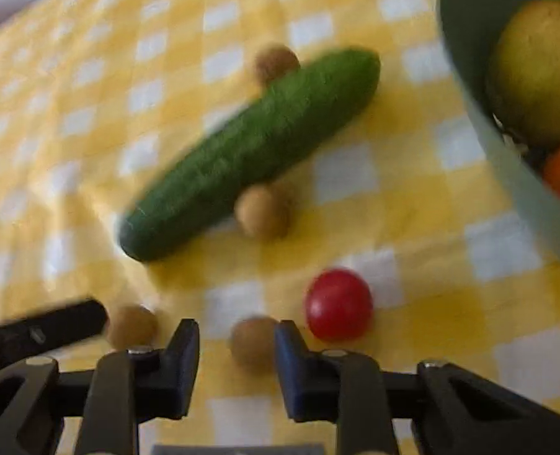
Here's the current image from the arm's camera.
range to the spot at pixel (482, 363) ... 6.6 in
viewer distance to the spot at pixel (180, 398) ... 3.7 in
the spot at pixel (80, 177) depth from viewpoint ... 11.7 in
